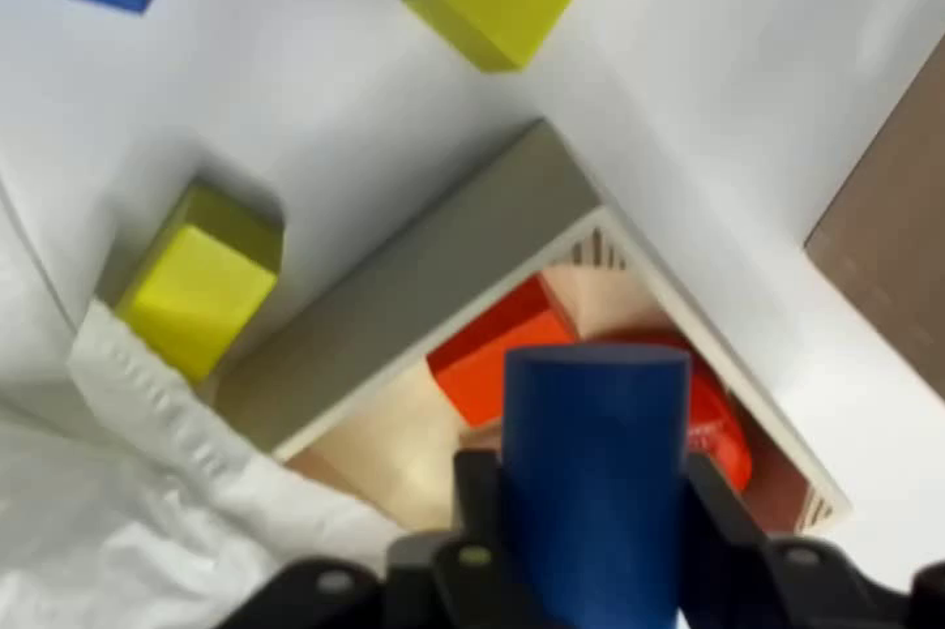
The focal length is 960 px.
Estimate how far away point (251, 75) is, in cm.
26.9
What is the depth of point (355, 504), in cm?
26.8
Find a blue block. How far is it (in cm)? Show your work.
Position in the image: (595, 550)
Opposite edges: (512, 529), (678, 537)
Apparent size = √((678 - 512)² + (537 - 529)²) = 166 px
True size ≈ 2.5 cm
Depth = focal length × true size / apparent size = 960 × 2.5 / 166 = 14.5 cm
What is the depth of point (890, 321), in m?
0.27
